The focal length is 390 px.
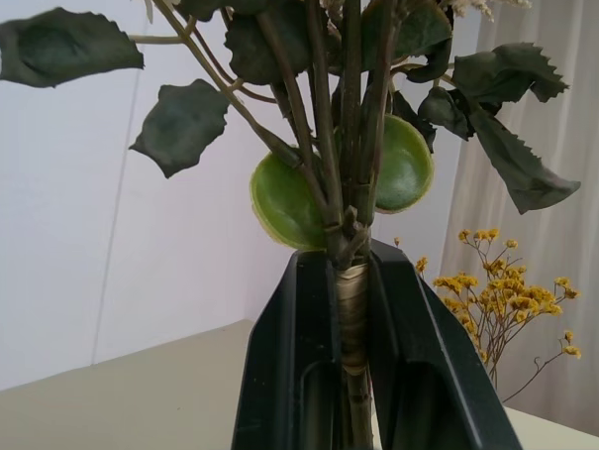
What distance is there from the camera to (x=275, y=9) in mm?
81

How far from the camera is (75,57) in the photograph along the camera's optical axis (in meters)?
0.083

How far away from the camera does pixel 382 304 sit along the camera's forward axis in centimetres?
7.2

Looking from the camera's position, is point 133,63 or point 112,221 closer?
point 133,63

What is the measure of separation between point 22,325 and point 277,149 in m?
0.569

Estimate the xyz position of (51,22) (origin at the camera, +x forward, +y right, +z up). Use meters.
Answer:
(0.080, -0.051, 0.042)

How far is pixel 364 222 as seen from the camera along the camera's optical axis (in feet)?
0.285

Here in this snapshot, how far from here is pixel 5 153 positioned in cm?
46.3

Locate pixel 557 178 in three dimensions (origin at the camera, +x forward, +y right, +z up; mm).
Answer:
(99, 67, 12)

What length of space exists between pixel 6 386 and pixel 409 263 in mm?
618

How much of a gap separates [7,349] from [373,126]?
0.595m

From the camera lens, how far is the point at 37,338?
52.8 centimetres

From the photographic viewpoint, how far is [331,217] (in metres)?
0.085

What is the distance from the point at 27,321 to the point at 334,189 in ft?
1.899

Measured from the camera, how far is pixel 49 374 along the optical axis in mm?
553

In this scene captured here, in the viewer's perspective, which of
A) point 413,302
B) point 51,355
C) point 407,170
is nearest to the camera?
point 413,302

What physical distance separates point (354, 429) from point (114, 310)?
63.7cm

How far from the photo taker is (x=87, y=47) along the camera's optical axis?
0.276ft

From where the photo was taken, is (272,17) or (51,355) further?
(51,355)

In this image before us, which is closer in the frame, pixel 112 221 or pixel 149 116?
pixel 149 116

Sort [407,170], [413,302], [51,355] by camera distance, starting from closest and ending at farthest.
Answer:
1. [413,302]
2. [407,170]
3. [51,355]

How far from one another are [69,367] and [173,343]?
8.15 inches

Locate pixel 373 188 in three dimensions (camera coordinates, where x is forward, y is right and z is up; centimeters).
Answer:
(8.6, 1.6, 0.8)
